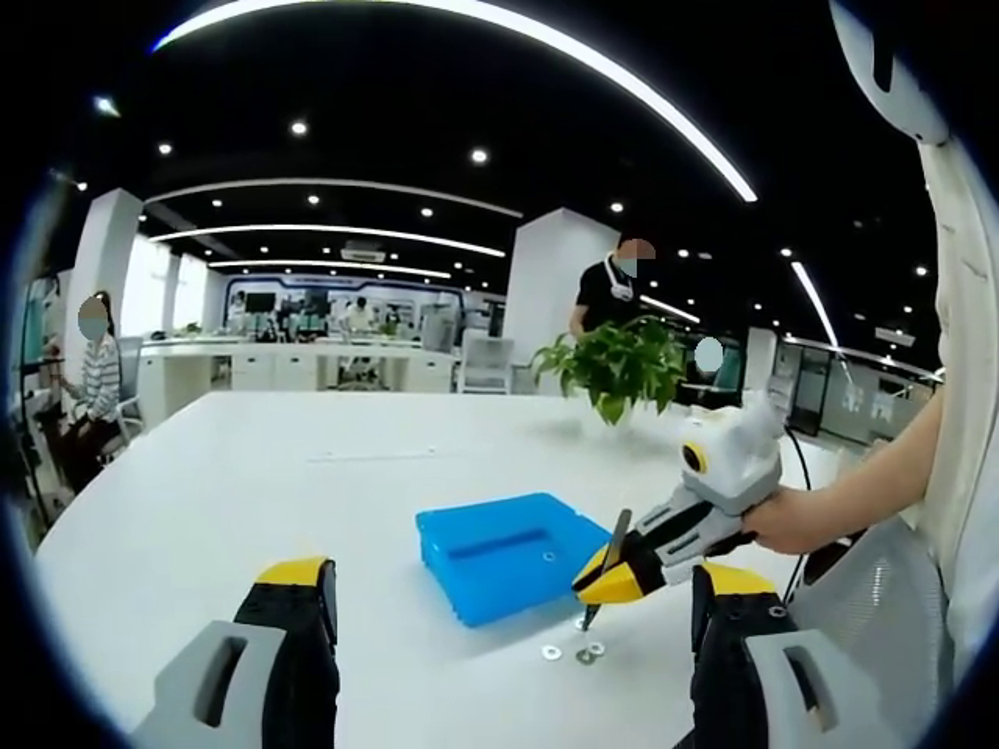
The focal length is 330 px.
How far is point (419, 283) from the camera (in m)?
5.154
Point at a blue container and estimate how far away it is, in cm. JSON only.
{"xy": [504, 557], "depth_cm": 33.0}
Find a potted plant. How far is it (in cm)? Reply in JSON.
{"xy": [626, 365], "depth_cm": 73.3}
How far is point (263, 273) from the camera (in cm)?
422.0
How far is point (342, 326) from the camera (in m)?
4.697
